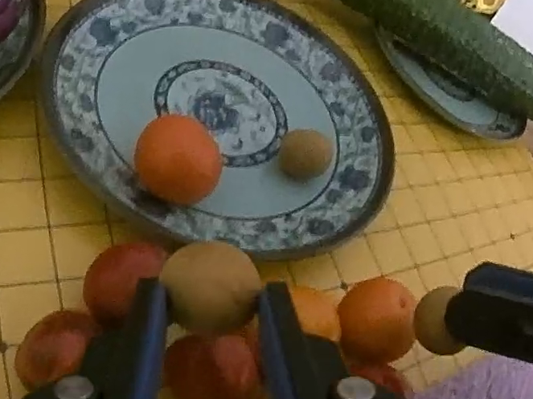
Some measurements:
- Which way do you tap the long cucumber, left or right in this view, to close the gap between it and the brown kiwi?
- Left.
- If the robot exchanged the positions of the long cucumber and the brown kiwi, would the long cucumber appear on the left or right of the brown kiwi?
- Left.
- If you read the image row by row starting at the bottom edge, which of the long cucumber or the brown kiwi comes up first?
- The brown kiwi.
